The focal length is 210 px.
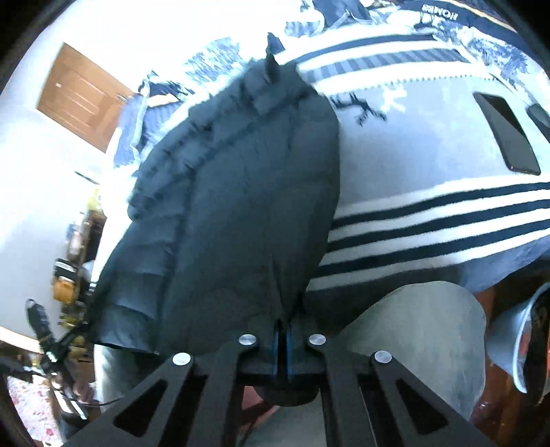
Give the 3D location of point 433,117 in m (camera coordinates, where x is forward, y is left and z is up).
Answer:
(0.203, -0.225, 0.182)

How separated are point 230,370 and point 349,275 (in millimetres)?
172

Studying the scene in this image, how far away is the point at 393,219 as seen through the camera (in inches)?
7.78

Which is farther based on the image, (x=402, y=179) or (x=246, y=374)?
(x=402, y=179)

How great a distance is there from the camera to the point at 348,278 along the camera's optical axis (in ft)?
0.681

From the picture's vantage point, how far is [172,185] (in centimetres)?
32.6

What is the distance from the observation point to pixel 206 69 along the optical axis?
64.4 centimetres

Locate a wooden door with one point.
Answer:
(79,96)

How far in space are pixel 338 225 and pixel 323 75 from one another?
370mm

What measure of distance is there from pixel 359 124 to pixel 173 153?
319 millimetres

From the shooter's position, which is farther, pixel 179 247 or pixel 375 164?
pixel 179 247

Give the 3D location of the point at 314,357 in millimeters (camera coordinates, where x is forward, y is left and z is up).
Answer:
(74, -14, -45)

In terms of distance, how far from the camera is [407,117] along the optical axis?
22.4 cm

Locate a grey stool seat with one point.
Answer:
[412,323]

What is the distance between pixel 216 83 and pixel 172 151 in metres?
0.631

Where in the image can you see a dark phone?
[505, 137]

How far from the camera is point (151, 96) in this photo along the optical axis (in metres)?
0.737

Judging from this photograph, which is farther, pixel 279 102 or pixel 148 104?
pixel 148 104

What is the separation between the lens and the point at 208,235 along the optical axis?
10.41 inches

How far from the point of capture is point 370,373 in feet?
0.204
